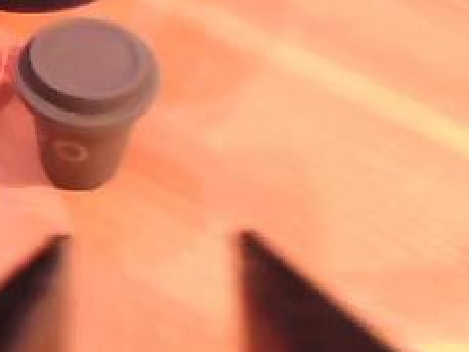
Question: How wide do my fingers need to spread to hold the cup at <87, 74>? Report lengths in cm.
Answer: 3.2 cm

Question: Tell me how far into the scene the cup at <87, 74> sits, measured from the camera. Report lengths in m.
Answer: 0.227 m

